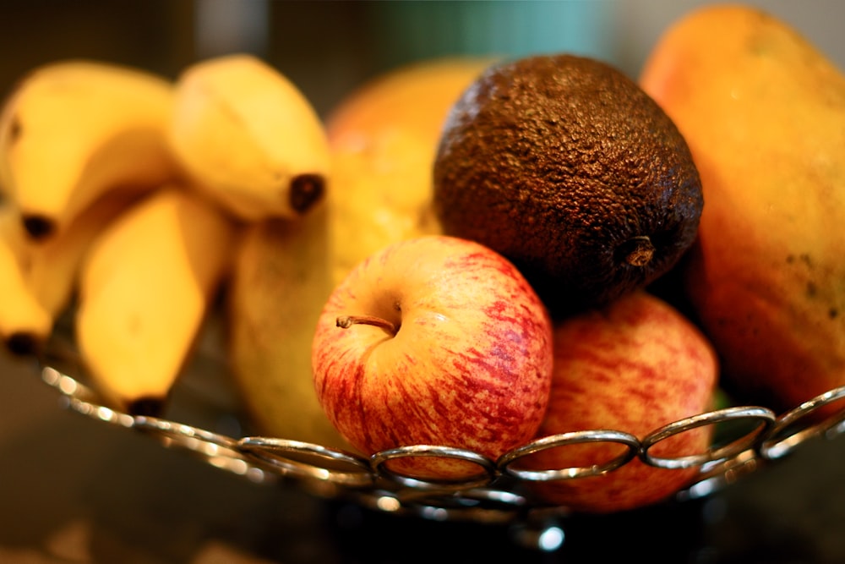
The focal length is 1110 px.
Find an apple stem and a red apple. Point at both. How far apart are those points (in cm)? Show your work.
Apple stem: pixel (366, 321), depth ≈ 32.3 cm
Red apple: pixel (433, 353), depth ≈ 31.2 cm
Offset in the image plane ≈ 2.1 cm
Depth offset = 32.3 - 31.2 = 1.1 cm
Total distance = √(offset in the image plane² + depth offset²) = √(2.1² + 1.1²) = 2.4 cm
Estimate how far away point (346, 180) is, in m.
0.42
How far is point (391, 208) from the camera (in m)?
0.40
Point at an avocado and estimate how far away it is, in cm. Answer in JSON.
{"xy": [567, 177], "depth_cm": 33.6}
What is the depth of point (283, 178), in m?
0.38
